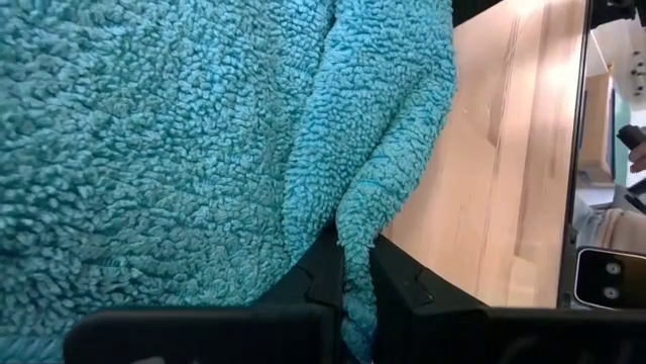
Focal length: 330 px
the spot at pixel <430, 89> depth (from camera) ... 0.123 metres
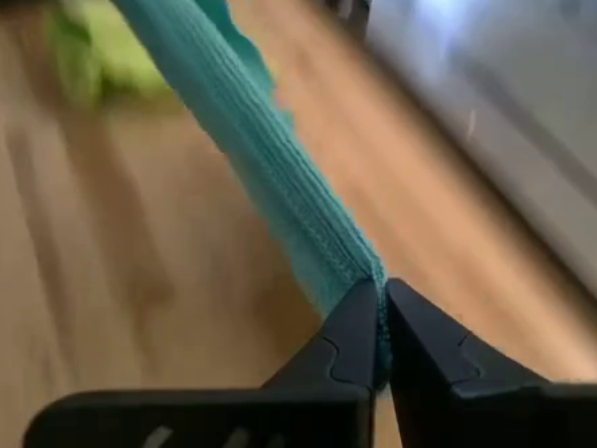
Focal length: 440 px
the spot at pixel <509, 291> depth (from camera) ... 0.386 metres
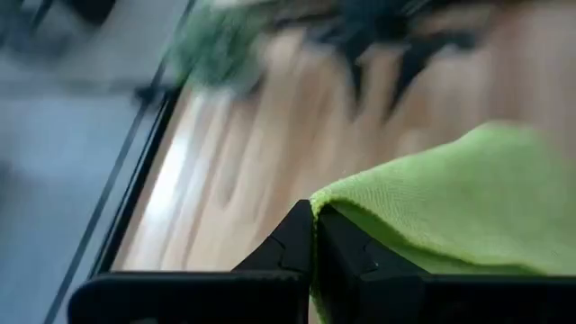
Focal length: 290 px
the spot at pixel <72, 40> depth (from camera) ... 2.722 metres
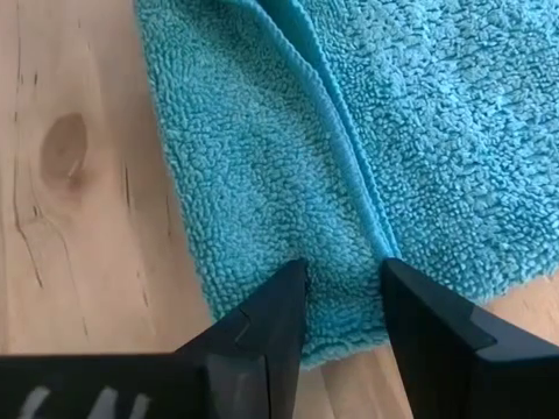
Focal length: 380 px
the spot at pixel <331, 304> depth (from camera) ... 0.106 metres
